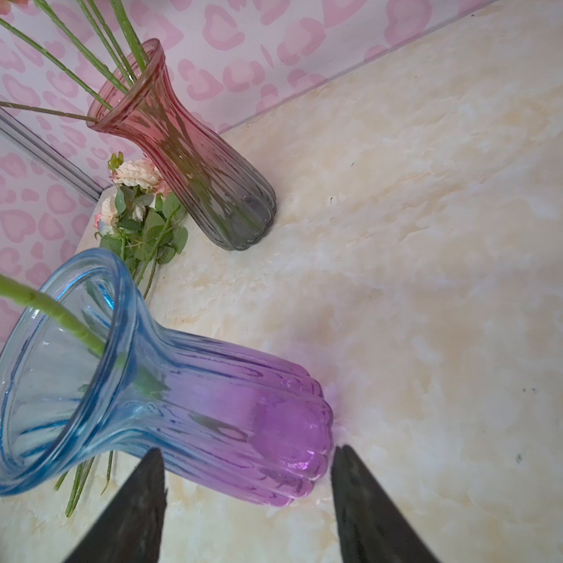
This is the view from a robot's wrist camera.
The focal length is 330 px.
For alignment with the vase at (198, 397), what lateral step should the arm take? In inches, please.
left by 0.9 inches

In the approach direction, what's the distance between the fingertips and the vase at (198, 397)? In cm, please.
6.7 centimetres

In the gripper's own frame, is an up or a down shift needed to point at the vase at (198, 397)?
down

